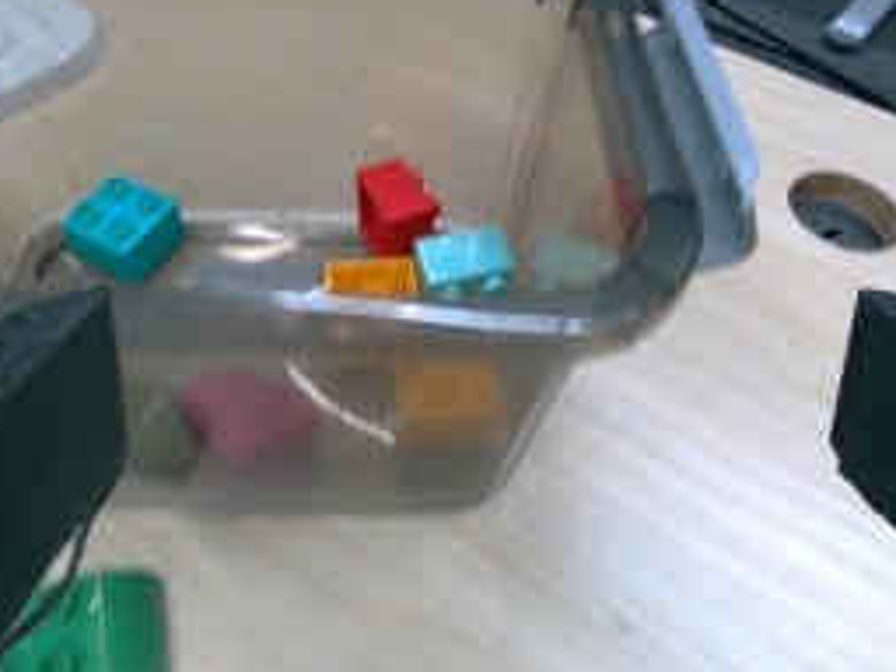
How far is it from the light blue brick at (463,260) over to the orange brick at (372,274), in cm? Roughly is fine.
approx. 3 centimetres
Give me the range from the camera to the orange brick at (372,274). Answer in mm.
approx. 273 millimetres
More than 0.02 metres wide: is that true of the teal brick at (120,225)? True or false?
true
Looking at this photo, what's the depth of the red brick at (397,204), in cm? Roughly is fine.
approx. 28 centimetres
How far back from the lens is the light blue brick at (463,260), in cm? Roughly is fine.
approx. 27 centimetres
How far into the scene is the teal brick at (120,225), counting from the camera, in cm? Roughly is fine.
approx. 29 centimetres
